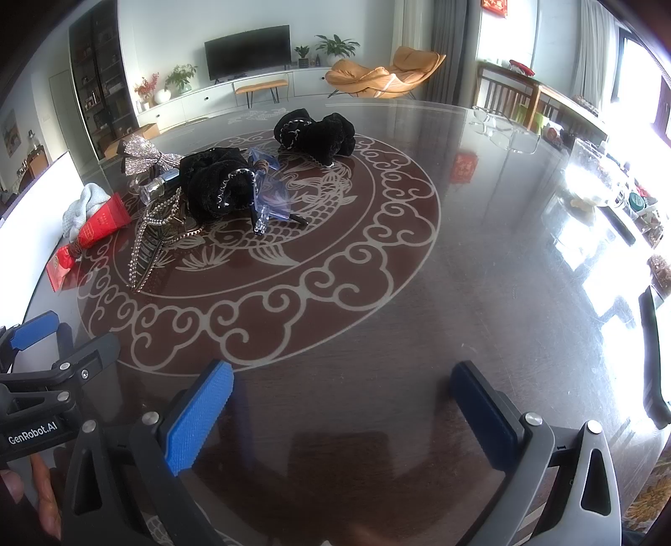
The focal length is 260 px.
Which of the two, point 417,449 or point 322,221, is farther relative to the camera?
point 322,221

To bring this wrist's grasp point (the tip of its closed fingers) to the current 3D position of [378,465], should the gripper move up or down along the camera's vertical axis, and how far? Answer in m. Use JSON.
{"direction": "down", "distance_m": 0.038}

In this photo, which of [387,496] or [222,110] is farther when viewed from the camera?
[222,110]

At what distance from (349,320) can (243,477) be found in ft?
0.31

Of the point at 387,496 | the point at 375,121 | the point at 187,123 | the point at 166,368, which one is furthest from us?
the point at 187,123

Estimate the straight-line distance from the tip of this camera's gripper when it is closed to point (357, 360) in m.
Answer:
0.01

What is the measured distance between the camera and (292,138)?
22.8 cm

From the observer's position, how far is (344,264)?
0.505 ft

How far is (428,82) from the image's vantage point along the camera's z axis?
74.45 inches

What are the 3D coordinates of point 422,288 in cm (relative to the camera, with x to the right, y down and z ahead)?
(4.8, 0.1, 14.3)

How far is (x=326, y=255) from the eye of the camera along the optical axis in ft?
0.52

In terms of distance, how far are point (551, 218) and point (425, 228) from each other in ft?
0.54

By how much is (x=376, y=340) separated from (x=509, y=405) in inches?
2.78

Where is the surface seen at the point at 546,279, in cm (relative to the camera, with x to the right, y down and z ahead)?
(15.5, -0.6, 14.7)

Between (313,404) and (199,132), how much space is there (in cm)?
47.6

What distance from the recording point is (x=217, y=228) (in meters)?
0.18

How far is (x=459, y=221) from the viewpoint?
181 millimetres

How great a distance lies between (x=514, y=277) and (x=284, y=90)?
2.82 meters

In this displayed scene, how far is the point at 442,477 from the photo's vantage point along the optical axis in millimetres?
83

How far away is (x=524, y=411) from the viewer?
96 millimetres

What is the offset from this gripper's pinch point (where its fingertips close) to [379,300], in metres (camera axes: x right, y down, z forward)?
(0.021, -0.030, 0.010)

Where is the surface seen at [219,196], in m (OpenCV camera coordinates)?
(-0.079, -0.060, 0.151)

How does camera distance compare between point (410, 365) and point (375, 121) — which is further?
point (375, 121)

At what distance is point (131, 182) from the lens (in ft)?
0.61

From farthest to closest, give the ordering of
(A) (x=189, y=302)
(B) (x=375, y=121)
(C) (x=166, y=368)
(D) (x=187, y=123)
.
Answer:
(D) (x=187, y=123) > (B) (x=375, y=121) > (A) (x=189, y=302) > (C) (x=166, y=368)

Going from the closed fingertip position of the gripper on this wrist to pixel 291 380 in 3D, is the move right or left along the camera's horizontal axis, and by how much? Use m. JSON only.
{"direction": "left", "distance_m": 0.023}

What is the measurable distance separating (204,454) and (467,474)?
0.12m
